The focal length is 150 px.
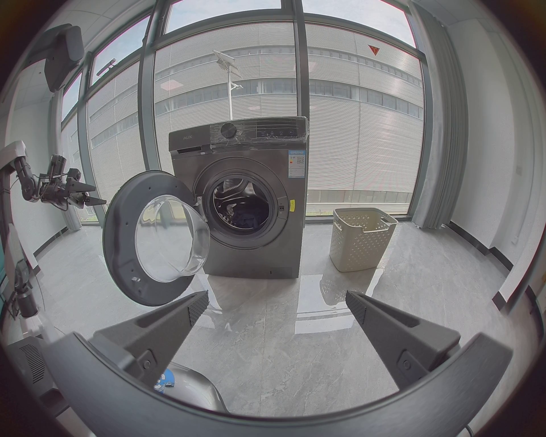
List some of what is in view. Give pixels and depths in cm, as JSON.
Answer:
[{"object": "machine", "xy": [245, 199], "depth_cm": 68.2}, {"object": "basket", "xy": [362, 236], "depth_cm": 73.0}]

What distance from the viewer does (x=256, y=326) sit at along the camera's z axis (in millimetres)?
591

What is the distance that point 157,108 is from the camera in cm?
100.8

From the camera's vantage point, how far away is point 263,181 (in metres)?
0.597

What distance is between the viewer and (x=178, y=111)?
1.049 m

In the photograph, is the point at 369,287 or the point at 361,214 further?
the point at 361,214

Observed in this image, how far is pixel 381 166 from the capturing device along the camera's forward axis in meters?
1.237

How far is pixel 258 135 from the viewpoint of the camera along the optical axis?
1.646ft

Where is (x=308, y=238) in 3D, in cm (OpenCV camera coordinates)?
(29.7, 17.6, 124.1)

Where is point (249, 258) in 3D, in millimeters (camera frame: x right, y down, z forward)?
(-131, 217, 776)

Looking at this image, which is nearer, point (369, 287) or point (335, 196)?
point (369, 287)

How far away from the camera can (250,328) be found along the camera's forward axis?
1.907ft

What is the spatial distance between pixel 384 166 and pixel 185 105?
79.76 inches

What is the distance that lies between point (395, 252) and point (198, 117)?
2.065m

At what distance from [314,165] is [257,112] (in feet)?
2.221

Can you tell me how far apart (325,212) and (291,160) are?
3.488ft

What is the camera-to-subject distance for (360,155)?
1.195m

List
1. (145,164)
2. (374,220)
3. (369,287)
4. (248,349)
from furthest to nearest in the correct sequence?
1. (145,164)
2. (374,220)
3. (369,287)
4. (248,349)
